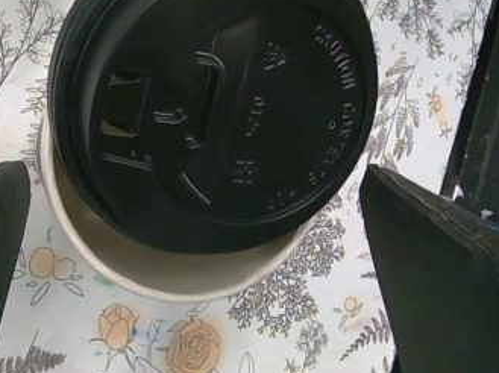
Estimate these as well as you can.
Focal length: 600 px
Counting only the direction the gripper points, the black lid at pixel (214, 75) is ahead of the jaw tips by 1.2 cm.
